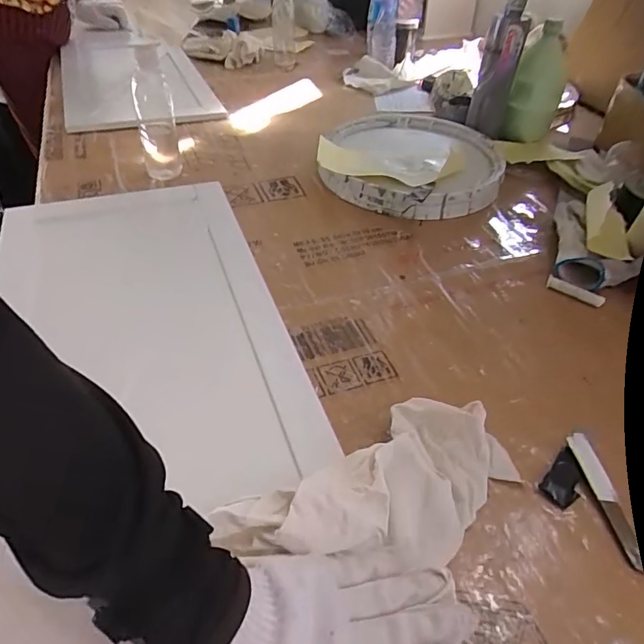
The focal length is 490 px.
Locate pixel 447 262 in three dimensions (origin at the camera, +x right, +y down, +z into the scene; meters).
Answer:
(0.166, -0.079, 0.653)

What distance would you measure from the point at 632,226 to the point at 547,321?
22.6cm

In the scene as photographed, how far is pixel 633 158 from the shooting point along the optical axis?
0.72 m

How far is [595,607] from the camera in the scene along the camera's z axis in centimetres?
35.0

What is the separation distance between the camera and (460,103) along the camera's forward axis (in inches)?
35.47

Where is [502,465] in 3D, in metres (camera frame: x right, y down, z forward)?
(0.155, 0.124, 0.426)

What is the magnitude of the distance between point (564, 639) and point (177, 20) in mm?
1131

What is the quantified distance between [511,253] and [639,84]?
357 mm

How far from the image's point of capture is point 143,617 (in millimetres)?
248

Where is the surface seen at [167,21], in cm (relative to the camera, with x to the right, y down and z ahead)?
(-30.8, -59.9, 97.9)

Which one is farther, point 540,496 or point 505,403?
point 505,403

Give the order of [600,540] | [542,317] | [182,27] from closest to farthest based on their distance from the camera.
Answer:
[600,540] → [542,317] → [182,27]

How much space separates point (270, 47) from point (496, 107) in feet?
2.44

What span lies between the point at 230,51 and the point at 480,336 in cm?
100.8

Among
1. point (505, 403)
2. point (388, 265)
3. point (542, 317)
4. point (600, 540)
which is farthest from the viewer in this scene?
point (388, 265)

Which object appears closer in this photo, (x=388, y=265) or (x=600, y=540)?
(x=600, y=540)

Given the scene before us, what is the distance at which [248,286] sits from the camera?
1.919ft

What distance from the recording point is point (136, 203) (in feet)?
2.33

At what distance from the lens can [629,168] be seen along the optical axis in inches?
28.50

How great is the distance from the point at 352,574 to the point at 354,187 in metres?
0.54

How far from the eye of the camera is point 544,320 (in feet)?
1.85

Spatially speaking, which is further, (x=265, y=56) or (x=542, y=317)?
(x=265, y=56)

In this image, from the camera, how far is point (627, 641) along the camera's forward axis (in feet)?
1.10
